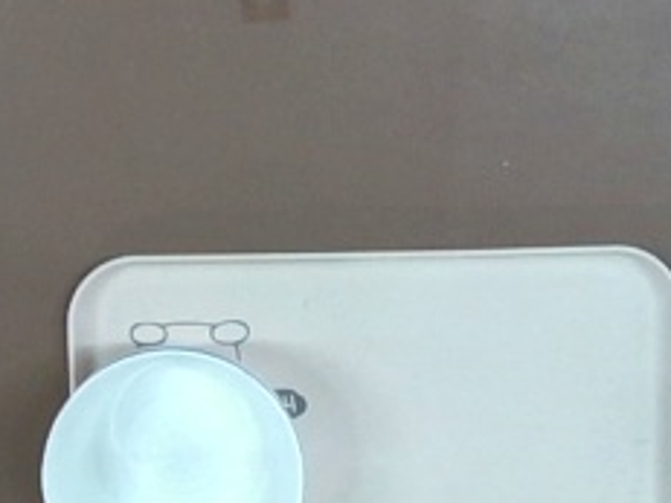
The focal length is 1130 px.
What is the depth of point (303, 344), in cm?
56.7
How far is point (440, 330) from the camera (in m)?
0.567
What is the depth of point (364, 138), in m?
0.560
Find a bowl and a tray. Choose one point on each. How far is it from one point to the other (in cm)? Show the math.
Bowl: pixel (169, 478), depth ≈ 55.6 cm
Tray: pixel (483, 417), depth ≈ 57.0 cm
Gap in the image plane ≈ 16.0 cm
Depth gap = 57.0 - 55.6 = 1.4 cm
Distance = √(gap in the image plane² + depth gap²) = √(16.0² + 1.4²) = 16.1 cm
